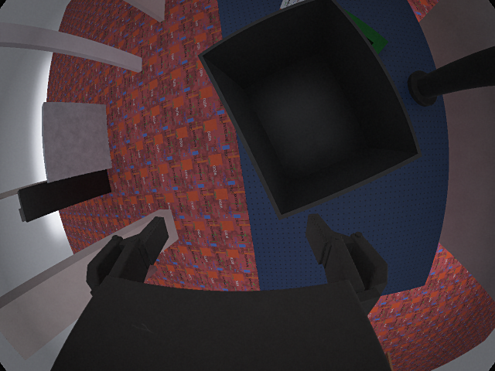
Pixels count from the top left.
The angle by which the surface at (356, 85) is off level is 90°.
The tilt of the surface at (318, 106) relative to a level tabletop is 0°.
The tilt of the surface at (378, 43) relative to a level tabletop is 0°.
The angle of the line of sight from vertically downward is 20°.
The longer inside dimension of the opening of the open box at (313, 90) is 24 centimetres.
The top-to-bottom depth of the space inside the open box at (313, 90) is 20 centimetres.
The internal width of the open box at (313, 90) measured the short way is 20 centimetres.
